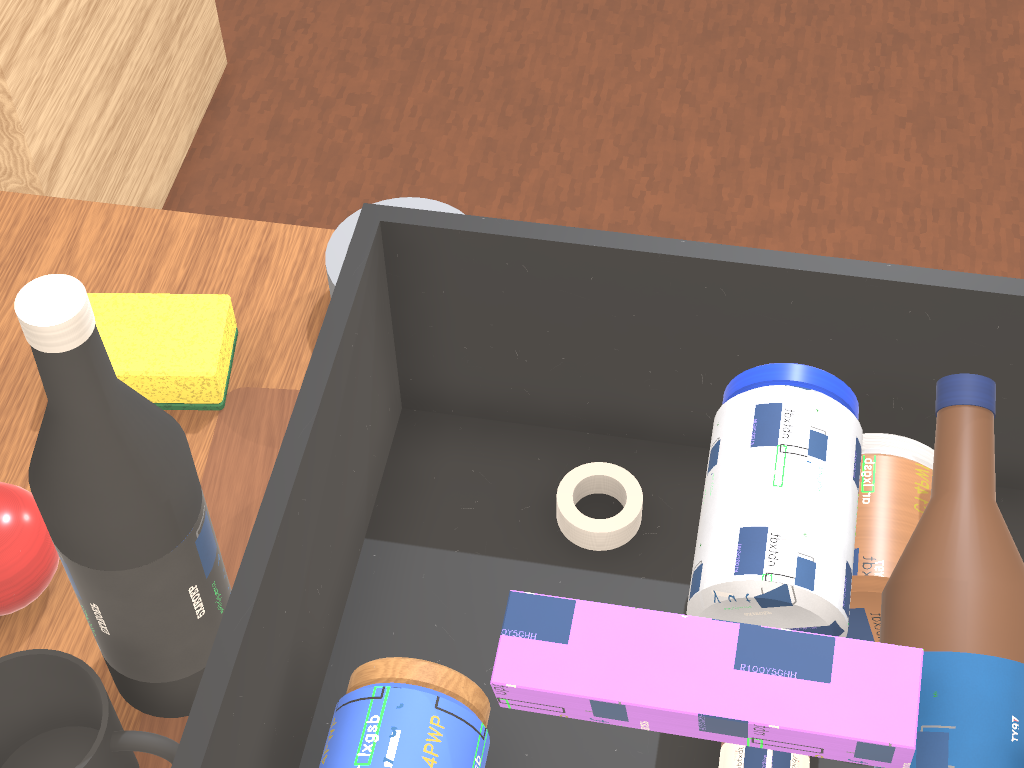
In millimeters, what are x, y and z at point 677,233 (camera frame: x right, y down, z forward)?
(237, -216, 2286)

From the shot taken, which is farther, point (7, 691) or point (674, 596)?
point (674, 596)

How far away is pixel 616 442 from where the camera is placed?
990mm

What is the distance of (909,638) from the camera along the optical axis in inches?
29.78

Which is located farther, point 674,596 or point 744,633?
point 674,596

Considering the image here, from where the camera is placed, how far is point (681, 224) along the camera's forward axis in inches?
90.44

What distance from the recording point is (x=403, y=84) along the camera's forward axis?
2.504m

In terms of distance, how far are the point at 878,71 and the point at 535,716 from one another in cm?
185.0

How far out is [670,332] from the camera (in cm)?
90.9

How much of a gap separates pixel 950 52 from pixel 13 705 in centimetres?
206.2

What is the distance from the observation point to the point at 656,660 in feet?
2.389

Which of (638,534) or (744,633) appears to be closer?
(744,633)

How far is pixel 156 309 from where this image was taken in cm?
102.1

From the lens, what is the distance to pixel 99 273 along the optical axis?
3.588 feet

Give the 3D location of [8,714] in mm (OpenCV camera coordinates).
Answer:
(-266, 174, 841)

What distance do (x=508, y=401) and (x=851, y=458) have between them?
244 millimetres

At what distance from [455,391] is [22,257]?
0.339 m
